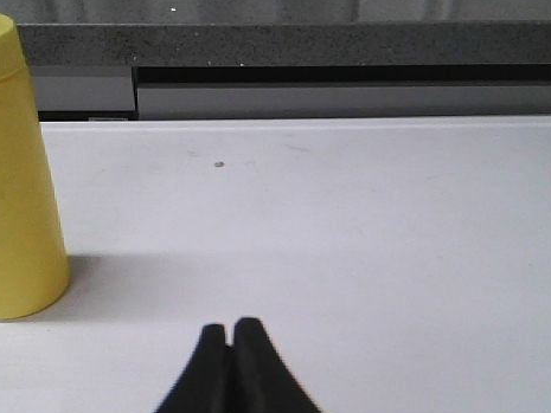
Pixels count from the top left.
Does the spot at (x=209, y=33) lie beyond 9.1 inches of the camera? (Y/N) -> Y
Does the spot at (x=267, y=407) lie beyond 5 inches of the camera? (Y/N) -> N
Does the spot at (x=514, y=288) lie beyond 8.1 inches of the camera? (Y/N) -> Y
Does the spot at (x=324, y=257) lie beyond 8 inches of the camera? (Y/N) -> Y
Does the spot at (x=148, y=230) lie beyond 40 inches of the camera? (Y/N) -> N
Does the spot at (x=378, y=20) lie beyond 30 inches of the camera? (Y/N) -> N
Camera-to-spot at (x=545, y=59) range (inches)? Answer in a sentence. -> Its depth is about 22 inches.
